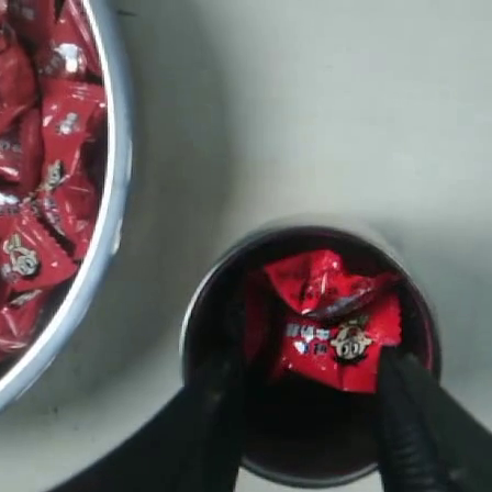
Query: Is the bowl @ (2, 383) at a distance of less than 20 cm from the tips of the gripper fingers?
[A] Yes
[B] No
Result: A
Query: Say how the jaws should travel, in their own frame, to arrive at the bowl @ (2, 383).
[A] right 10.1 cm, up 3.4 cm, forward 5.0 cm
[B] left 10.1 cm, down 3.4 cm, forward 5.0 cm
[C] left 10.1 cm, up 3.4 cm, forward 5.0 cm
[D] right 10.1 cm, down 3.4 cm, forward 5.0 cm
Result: B
